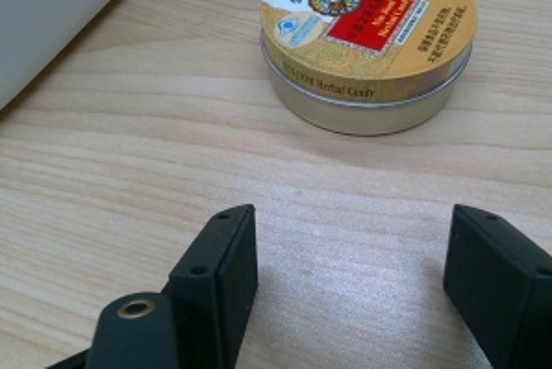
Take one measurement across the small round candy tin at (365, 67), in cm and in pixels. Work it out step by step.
Physical span ≈ 6.1 cm
Edge pixels: (271, 67), (465, 67)
Span in pixels = 465 − 271 = 194 px
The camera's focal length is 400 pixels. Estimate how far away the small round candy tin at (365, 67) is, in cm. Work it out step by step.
Distance = focal length × physical span ÷ span in pixels = 400 × 6.1 ÷ 194 = 12.6 cm
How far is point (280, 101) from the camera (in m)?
0.142
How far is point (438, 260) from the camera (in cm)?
11.2
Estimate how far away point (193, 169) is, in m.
0.129
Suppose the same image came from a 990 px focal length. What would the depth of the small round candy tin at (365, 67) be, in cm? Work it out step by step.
Distance = focal length × physical span ÷ span in pixels = 990 × 6.1 ÷ 194 = 31.1 cm
